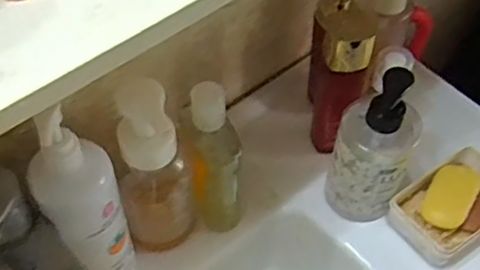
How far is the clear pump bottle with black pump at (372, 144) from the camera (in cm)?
51.7
